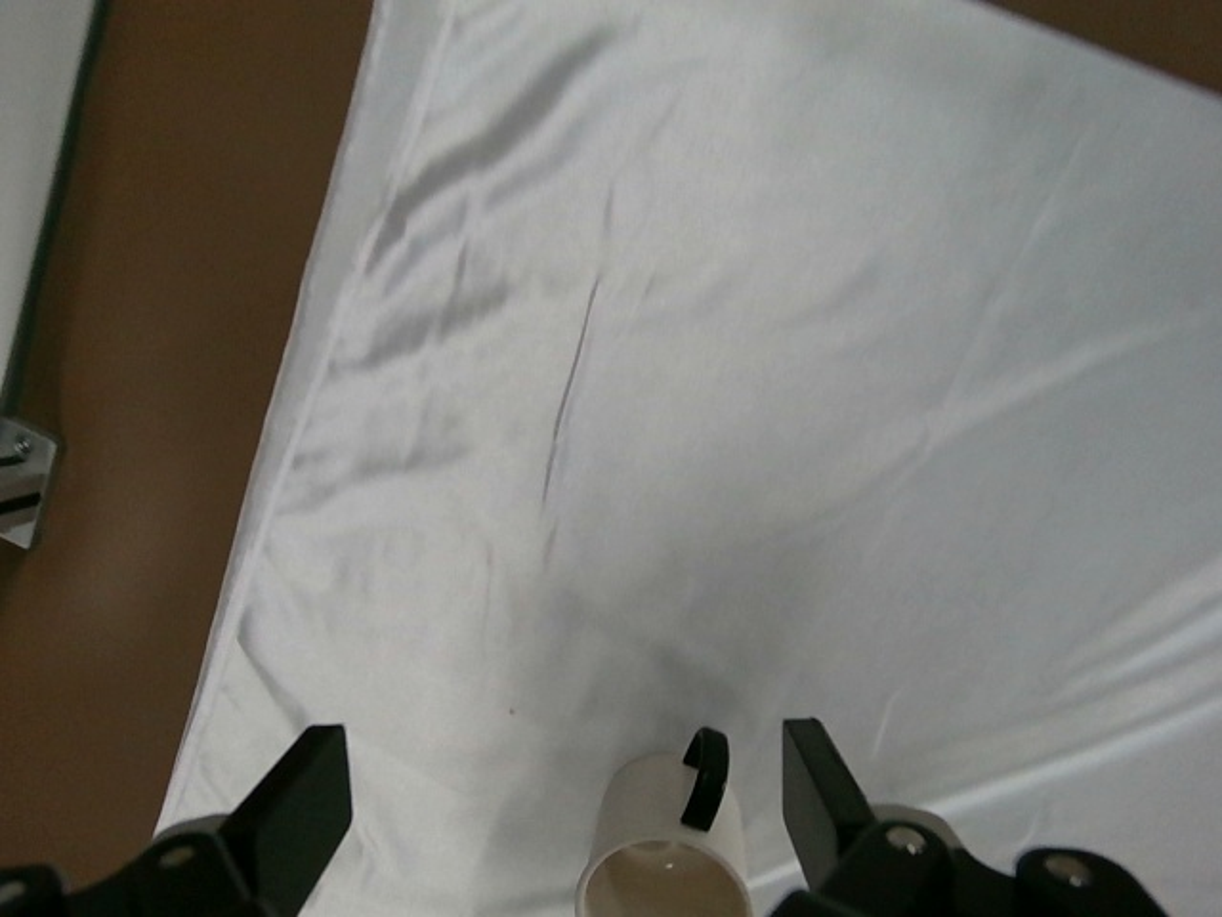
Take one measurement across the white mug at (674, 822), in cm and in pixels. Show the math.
True size ~ 8.2 cm
Edges: (598, 822), (739, 822)
Size in pixels = 739 - 598 = 141 px
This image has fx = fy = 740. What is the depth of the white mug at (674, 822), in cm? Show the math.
Depth = focal length * true size / size in pixels = 740 * 8.2 / 141 = 43.0 cm
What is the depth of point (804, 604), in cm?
43.6
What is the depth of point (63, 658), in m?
0.507
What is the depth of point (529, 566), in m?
0.451
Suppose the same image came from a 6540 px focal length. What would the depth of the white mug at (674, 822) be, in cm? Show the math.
Depth = focal length * true size / size in pixels = 6540 * 8.2 / 141 = 380.3 cm
